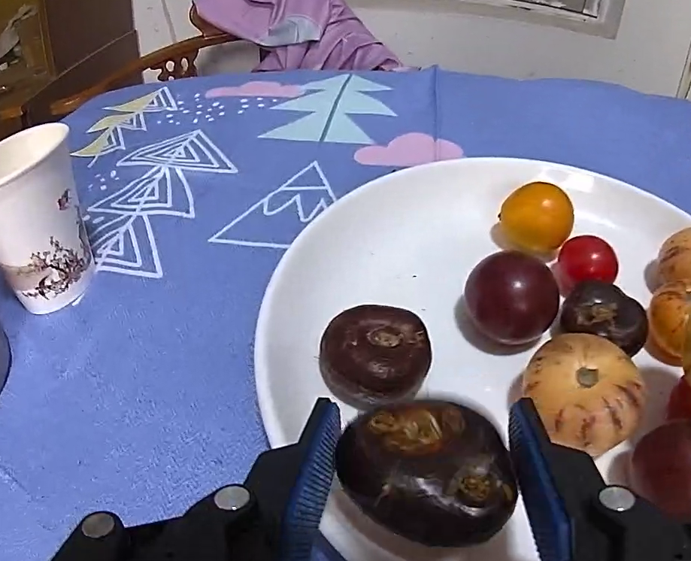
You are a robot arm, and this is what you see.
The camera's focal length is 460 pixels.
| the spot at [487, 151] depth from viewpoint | 327 mm |
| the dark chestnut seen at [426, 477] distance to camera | 94 mm |
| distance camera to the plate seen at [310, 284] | 195 mm |
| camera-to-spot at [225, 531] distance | 69 mm |
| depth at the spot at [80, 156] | 345 mm |
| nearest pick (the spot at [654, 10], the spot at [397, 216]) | the spot at [397, 216] |
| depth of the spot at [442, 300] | 212 mm |
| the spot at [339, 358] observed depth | 164 mm |
